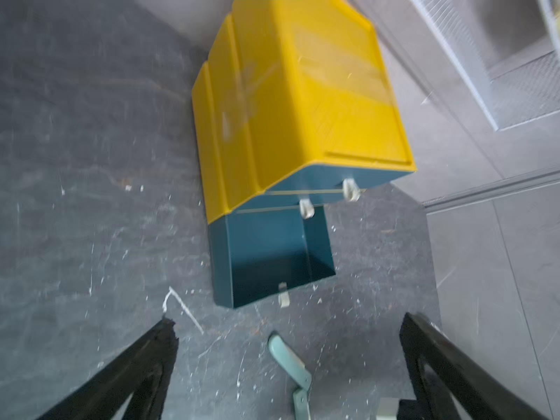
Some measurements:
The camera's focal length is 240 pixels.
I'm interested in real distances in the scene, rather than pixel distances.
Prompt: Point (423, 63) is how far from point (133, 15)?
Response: about 47.4 centimetres

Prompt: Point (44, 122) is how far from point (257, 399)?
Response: about 40.4 centimetres

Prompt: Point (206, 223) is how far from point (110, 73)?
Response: about 22.3 centimetres

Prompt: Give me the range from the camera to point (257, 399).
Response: about 32.6 centimetres

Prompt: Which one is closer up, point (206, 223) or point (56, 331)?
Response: point (56, 331)

